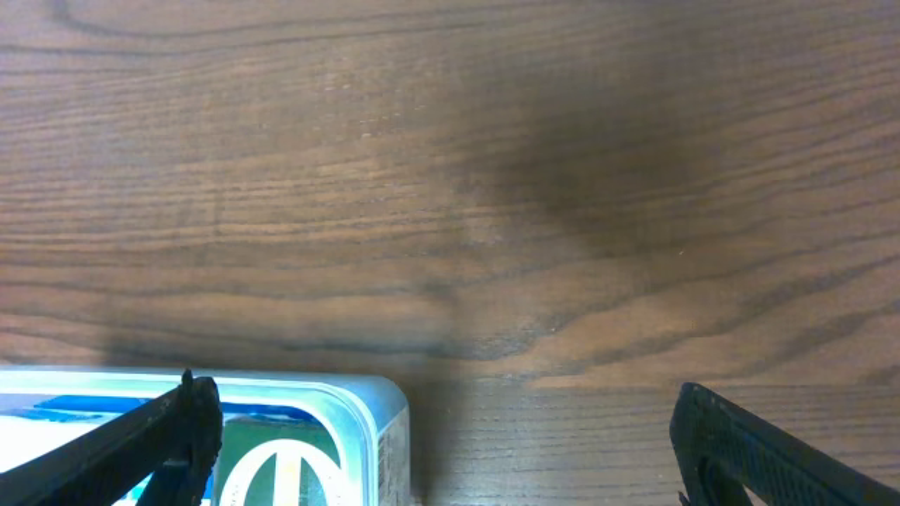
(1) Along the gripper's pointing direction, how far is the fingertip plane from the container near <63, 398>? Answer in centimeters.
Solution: approx. 9.2 cm
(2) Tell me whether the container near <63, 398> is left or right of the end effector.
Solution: left
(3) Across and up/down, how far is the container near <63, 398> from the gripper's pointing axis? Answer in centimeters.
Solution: 18.1 cm left; 8.1 cm down
